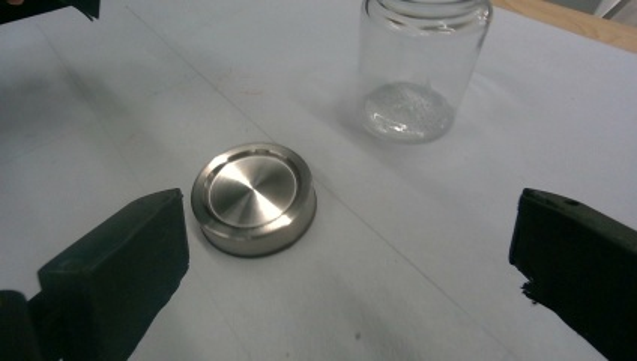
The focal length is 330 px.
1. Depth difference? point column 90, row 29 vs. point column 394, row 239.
~17 centimeters
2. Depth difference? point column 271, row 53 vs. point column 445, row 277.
~15 centimeters
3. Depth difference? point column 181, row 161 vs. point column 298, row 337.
~8 centimeters
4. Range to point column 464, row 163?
~22 centimeters
